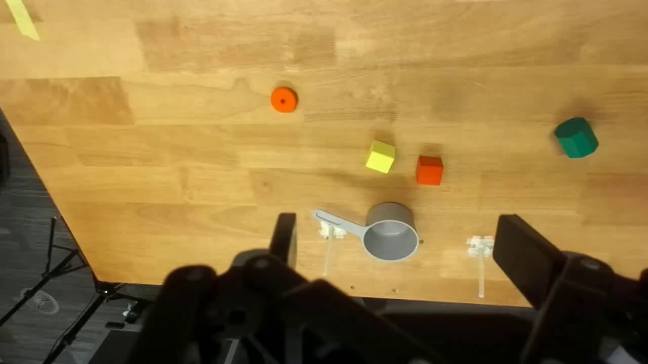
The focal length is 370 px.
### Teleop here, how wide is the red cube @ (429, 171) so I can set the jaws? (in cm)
3.7 centimetres.

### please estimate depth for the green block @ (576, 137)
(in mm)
468 millimetres.

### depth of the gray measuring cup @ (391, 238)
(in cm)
62.3 centimetres.

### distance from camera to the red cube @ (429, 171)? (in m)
0.529 metres.

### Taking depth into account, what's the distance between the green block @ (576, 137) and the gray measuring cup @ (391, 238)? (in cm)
29.7 centimetres.

